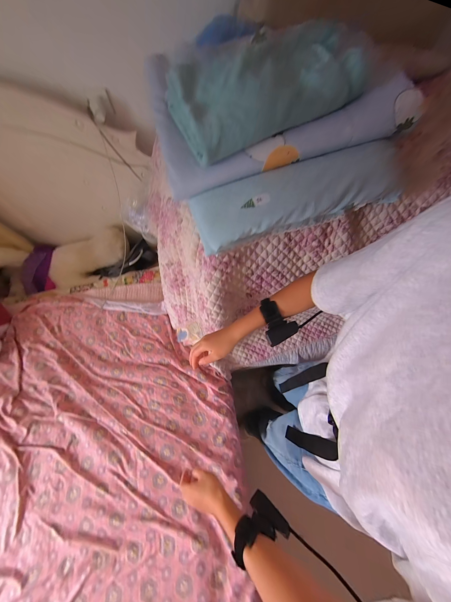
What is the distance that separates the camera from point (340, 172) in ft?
1.263

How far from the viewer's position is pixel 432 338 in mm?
170

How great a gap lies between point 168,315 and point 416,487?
883 millimetres

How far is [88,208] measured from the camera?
106.1 cm

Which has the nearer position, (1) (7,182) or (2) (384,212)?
(2) (384,212)

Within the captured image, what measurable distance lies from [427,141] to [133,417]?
124.4 cm

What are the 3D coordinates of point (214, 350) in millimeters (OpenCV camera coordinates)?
(-24, 107, 429)

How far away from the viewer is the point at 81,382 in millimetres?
809

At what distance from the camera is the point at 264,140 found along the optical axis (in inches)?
14.19

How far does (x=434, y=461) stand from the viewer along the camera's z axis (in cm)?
14.6

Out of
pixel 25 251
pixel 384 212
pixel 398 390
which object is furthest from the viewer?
pixel 25 251

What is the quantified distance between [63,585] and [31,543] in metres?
0.157

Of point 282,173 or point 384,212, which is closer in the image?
point 282,173

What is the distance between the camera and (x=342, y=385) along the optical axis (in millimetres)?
291

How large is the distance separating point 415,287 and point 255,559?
0.420m

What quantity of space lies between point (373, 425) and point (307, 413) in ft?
0.848

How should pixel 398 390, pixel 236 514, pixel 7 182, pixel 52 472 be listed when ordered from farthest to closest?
pixel 7 182 → pixel 52 472 → pixel 236 514 → pixel 398 390

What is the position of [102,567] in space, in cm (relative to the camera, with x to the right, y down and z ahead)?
(-37.0, 80.2, 59.4)

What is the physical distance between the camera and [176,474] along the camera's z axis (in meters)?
0.682

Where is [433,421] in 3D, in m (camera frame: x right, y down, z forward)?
(0.163, 0.095, 0.155)

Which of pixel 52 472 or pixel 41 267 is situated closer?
pixel 52 472

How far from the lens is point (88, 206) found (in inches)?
41.34

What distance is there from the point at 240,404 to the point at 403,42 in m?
2.116
